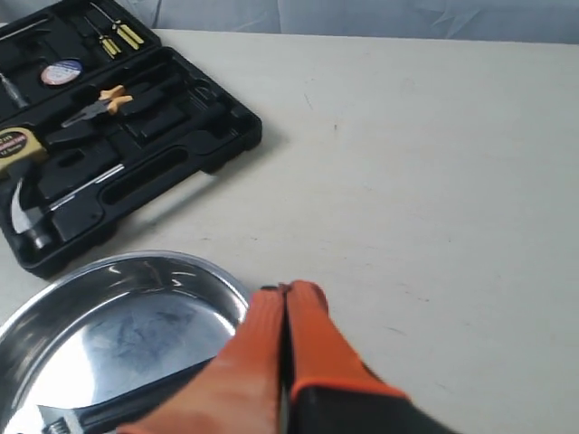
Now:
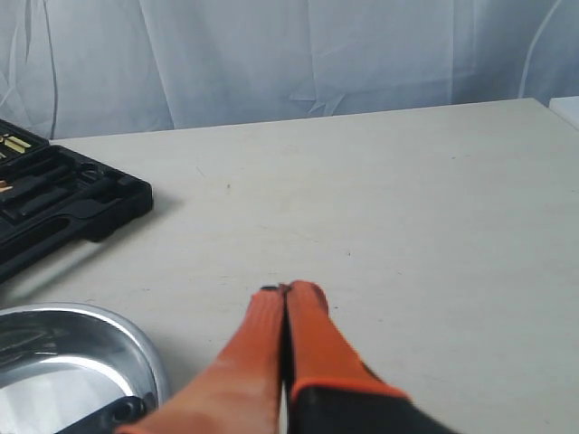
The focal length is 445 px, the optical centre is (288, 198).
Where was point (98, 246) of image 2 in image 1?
[212, 178]
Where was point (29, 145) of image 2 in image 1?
[141, 40]
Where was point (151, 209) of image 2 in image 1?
[259, 143]
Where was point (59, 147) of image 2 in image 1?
[172, 52]
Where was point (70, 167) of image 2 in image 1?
[182, 77]
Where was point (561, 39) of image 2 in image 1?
out of view
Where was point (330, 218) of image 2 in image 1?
[438, 191]
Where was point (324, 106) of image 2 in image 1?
[452, 19]
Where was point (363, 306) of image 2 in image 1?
[456, 305]
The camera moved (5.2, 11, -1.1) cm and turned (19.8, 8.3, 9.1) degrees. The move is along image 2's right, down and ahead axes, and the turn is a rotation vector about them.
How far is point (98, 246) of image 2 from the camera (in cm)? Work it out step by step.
Same point in image 1: (212, 178)
Lens distortion: small
Corrected for the turn = (212, 178) rotated by (-19.8, -8.3, -9.1) degrees = (148, 357)
Parallax in y = 357 - 246 = 111 px
Pixels from centre = 357 - 198 = 159 px
Depth = (focal length * move down - pixels from centre * move ahead) / parallax = (445 * 11 - 159 * (-1.1)) / 111 = (4895 - (-174.9)) / 111 = 5069.9 / 111 = 45.7 cm
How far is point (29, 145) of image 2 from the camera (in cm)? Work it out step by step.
Same point in image 1: (141, 40)
Lens distortion: small
Corrected for the turn = (141, 40) rotated by (-19.8, -8.3, -9.1) degrees = (63, 225)
Parallax in y = 225 - 145 = 80 px
Pixels from centre = 225 - 198 = 27 px
Depth = (focal length * move down - pixels from centre * move ahead) / parallax = (445 * 11 - 27 * (-1.1)) / 80 = (4895 - (-29.7)) / 80 = 4924.7 / 80 = 61.6 cm
